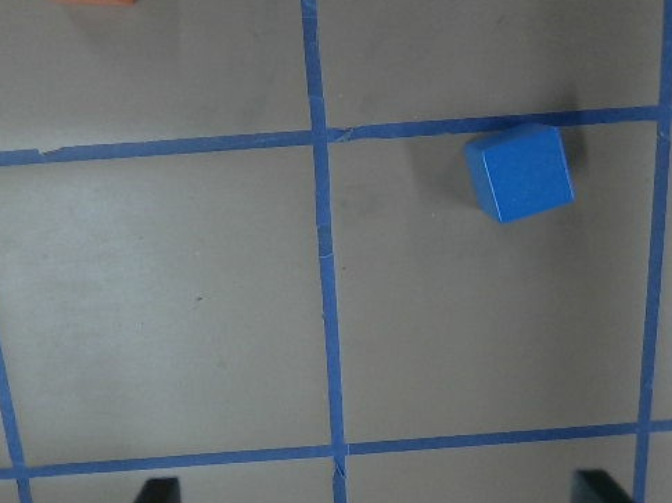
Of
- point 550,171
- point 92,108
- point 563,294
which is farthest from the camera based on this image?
point 563,294

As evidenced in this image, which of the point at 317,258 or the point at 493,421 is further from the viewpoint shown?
the point at 493,421

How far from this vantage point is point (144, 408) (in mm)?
482

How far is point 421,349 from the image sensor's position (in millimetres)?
480

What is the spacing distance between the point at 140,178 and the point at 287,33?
0.139 meters

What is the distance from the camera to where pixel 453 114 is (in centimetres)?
43.9

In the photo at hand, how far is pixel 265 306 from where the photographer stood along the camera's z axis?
1.531ft

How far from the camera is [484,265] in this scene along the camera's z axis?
0.466 m

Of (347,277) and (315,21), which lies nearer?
(315,21)

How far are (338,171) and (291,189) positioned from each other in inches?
1.37

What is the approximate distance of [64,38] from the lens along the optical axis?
41.7 centimetres

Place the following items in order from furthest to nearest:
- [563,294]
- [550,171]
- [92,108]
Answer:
1. [563,294]
2. [92,108]
3. [550,171]

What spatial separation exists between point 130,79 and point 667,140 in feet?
1.205

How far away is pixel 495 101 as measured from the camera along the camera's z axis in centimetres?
43.9

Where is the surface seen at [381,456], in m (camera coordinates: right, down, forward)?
(0.035, 0.159, 0.500)

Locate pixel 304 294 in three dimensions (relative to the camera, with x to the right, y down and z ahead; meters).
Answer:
(-0.023, 0.031, 0.465)

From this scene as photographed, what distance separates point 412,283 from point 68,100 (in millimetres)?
267

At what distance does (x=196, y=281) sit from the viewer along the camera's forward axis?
46.0cm

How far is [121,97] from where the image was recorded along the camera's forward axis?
427 millimetres

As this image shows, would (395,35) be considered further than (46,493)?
No

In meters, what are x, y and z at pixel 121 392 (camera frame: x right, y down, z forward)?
(-0.160, 0.106, 0.478)

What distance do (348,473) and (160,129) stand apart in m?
0.294

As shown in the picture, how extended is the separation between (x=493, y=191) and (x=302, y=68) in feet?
0.489
